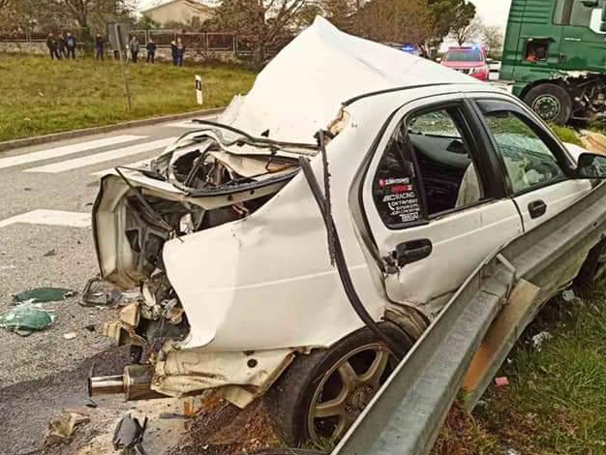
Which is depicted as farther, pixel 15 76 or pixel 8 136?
pixel 15 76

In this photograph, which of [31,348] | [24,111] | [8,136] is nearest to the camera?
[31,348]

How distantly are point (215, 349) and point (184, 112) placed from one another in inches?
613

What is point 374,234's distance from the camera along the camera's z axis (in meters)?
2.83

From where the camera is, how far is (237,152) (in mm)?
3014

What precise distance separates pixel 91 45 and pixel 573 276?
38106mm

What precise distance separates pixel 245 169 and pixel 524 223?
166cm

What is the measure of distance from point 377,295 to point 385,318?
0.40 feet

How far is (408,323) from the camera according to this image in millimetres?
2945

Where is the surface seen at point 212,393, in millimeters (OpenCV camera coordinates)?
(-410, 754, 2913)

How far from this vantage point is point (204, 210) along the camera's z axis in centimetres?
285

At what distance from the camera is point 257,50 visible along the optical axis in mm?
33719

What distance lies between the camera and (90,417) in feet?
11.5

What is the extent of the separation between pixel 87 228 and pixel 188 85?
18552mm

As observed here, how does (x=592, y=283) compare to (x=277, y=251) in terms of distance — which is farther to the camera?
(x=592, y=283)

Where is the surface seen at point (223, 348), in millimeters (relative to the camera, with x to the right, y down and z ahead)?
(-328, 501, 2641)

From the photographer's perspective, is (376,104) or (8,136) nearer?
(376,104)

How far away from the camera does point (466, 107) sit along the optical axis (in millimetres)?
3459

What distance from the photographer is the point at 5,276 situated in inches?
217

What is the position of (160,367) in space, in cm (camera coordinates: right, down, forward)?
(-61, 60, 276)

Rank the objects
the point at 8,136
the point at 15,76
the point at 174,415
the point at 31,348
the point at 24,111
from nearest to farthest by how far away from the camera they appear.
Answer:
the point at 174,415 < the point at 31,348 < the point at 8,136 < the point at 24,111 < the point at 15,76

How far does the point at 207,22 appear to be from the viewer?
118 feet

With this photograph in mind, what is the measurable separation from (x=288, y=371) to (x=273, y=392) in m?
0.14
